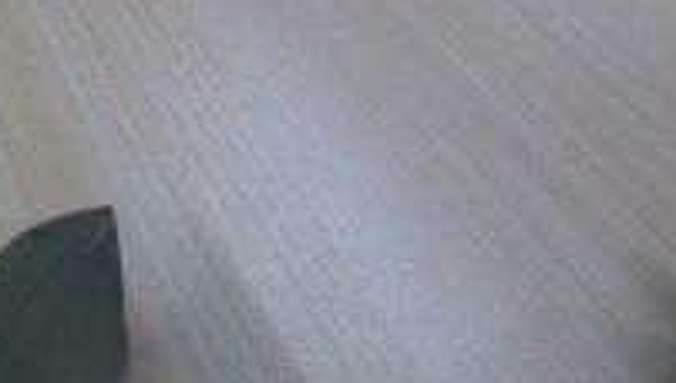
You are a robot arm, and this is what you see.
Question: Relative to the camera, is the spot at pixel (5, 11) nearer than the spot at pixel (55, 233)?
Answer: Nope

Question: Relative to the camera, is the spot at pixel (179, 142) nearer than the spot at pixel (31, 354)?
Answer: Nope

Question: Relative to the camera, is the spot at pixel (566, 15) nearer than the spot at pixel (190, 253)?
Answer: Nope

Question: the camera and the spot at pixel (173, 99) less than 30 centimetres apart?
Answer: Yep

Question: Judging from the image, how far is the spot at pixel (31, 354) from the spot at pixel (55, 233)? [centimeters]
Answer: 1.9 centimetres

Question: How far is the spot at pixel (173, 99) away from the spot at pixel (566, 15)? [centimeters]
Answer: 7.2 centimetres

